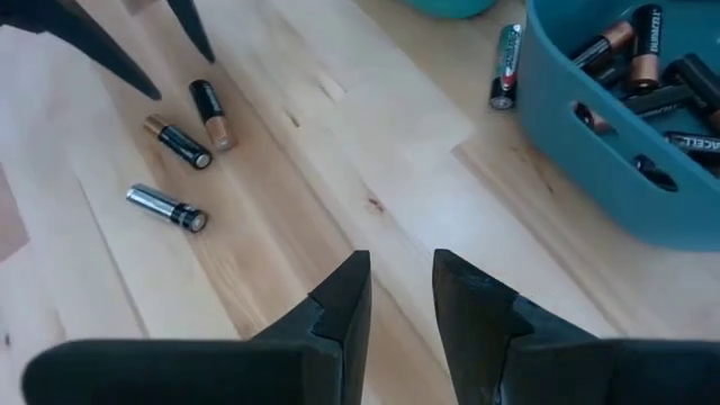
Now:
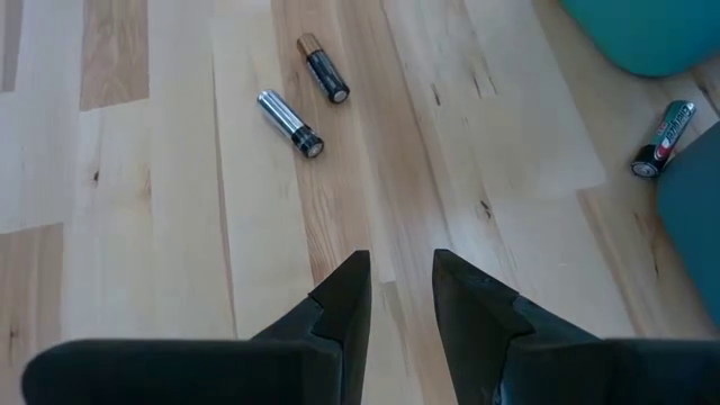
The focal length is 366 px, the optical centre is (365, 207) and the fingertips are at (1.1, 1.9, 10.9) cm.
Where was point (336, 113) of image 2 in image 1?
[205, 176]
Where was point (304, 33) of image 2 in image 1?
[147, 116]
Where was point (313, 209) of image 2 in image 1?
[220, 278]
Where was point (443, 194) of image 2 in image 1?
[331, 207]
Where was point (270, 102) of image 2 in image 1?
[140, 196]
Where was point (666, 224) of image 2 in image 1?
[539, 146]
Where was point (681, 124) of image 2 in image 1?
[515, 47]
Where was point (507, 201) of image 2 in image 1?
[393, 188]
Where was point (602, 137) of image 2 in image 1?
[455, 89]
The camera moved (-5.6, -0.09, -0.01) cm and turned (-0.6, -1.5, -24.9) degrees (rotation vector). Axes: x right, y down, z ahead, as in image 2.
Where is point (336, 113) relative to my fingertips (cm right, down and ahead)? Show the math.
Match in image 1: (205, 176)
Lens distortion: small
With the camera's turn undone = (205, 176) rotated by (0.6, 1.5, 24.9) degrees = (244, 111)
Disparity in x = 244 - 336 = -92 px
Pixels from centre = 244 - 365 = -121 px
Depth = (focal length * move right - pixels from centre * move ahead) / disparity = (366 * (-5.6) - (-121) * (-0.01)) / (-92) = (-2049.6 - 1.21) / (-92) = -2050.81 / (-92) = 22.3 cm
Right of the camera = (x - centre x) * depth / focal length = (336 - 365) * 22.3 / 366 = -1.8 cm
Down from the camera = (y - centre y) * depth / focal length = (113 - 207) * 22.3 / 366 = -5.7 cm
Offset = (right, down, depth) - fingertips = (-1.8, -5.7, 22.3) - (1.1, 1.9, 10.9) = (-2.9, -7.6, 11.4) cm
Is that point where the fingertips would close? no
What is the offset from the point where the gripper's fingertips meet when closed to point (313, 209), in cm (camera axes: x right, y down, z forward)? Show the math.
Match in image 1: (220, 278)
Lens distortion: small
With the camera's turn undone = (220, 278) rotated by (0.6, 1.5, 24.9) degrees = (216, 209)
Disparity in x = 216 - 313 = -97 px
Pixels from centre = 216 - 365 = -149 px
Depth = (focal length * move right - pixels from centre * move ahead) / disparity = (366 * (-5.6) - (-149) * (-0.01)) / (-97) = (-2049.6 - 1.49) / (-97) = -2051.09 / (-97) = 21.1 cm
Right of the camera = (x - centre x) * depth / focal length = (313 - 365) * 21.1 / 366 = -3.0 cm
Down from the camera = (y - centre y) * depth / focal length = (209 - 207) * 21.1 / 366 = 0.1 cm
Offset = (right, down, depth) - fingertips = (-3.0, 0.1, 21.1) - (1.1, 1.9, 10.9) = (-4.1, -1.8, 10.2) cm
Is that point where the fingertips would close? no
